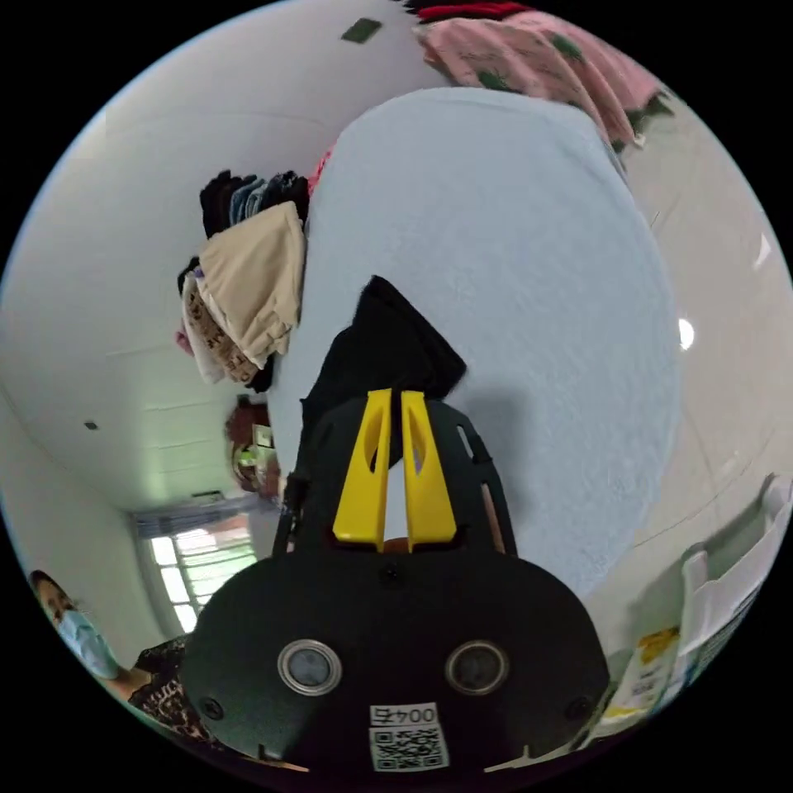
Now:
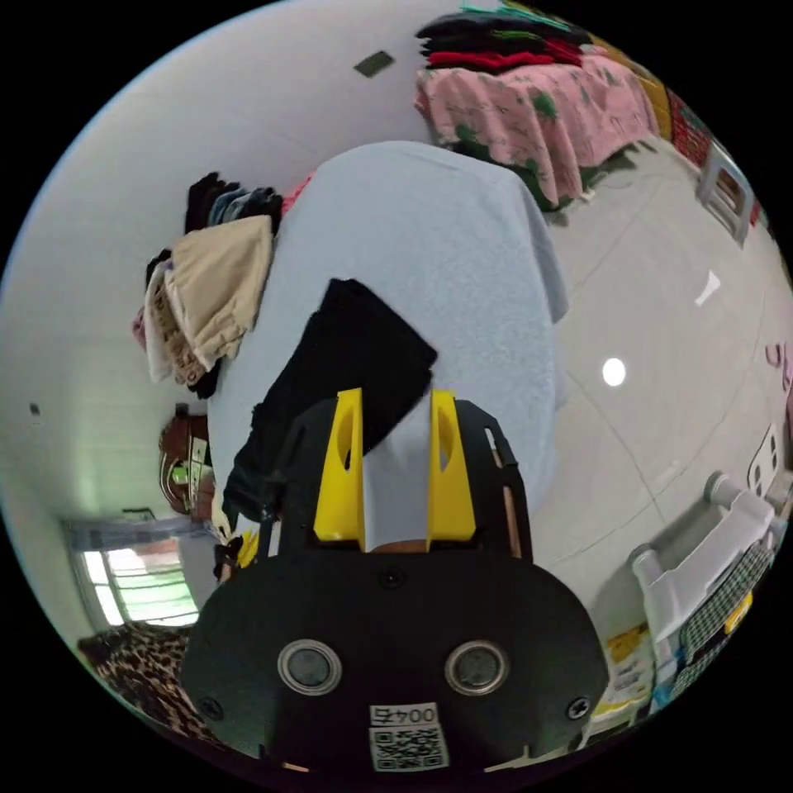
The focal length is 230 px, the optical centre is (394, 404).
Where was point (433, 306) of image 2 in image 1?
[516, 306]
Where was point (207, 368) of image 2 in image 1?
[259, 366]
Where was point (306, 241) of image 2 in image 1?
[337, 223]
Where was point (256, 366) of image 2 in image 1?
[307, 364]
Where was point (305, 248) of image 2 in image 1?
[338, 230]
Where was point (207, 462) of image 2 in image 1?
[272, 446]
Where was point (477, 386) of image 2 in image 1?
[578, 428]
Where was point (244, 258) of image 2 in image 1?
[275, 252]
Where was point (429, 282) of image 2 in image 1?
[506, 269]
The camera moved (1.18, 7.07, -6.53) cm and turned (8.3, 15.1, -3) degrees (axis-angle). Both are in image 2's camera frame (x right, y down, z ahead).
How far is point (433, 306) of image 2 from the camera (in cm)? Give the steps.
Same point in image 1: (516, 306)
Lens distortion: too large to triangulate
Depth ~ 28.1 cm
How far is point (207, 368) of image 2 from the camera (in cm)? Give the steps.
Same point in image 1: (259, 366)
Lens distortion: too large to triangulate
Depth ~ 76.5 cm
